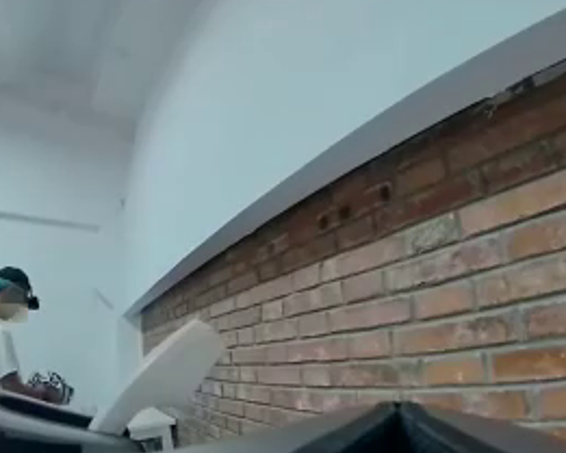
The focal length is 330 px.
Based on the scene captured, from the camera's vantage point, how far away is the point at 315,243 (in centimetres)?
80.9

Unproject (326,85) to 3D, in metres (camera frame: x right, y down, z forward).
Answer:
(0.074, -0.277, 0.623)

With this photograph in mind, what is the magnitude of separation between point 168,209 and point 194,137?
14.15 inches

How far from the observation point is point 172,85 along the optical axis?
2.107 metres

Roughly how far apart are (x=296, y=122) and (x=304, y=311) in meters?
0.446

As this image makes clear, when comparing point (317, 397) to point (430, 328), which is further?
point (317, 397)

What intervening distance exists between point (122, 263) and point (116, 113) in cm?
143.5

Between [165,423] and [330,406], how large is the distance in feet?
4.831

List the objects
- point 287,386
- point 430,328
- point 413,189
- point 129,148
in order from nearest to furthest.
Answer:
1. point 430,328
2. point 413,189
3. point 287,386
4. point 129,148

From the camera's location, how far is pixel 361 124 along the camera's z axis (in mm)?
515

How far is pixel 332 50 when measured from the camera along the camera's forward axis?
627 mm

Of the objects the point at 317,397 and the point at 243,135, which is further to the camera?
the point at 243,135

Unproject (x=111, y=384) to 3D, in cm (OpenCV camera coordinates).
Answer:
(-143.8, 121.7, 252.8)

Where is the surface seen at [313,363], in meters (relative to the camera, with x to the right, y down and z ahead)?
(0.061, 0.327, 0.758)

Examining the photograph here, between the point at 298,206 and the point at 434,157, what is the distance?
1.402 feet

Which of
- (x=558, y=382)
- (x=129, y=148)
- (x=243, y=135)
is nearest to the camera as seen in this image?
(x=558, y=382)

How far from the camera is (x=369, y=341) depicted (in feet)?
2.018

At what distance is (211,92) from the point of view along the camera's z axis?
129.3cm

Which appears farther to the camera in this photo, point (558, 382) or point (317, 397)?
point (317, 397)

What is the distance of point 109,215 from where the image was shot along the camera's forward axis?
3011 mm

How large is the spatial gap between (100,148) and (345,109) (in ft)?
10.655

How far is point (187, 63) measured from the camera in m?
1.854

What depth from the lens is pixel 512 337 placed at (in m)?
0.374
